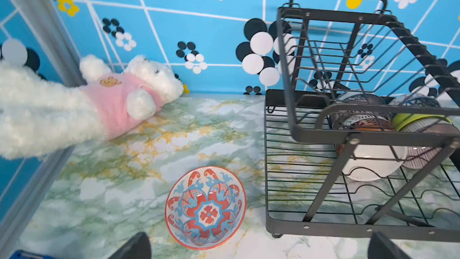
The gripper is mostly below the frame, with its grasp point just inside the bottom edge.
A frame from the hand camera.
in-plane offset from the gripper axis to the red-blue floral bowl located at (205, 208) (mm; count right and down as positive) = -87, 223
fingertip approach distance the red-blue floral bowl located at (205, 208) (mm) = 221
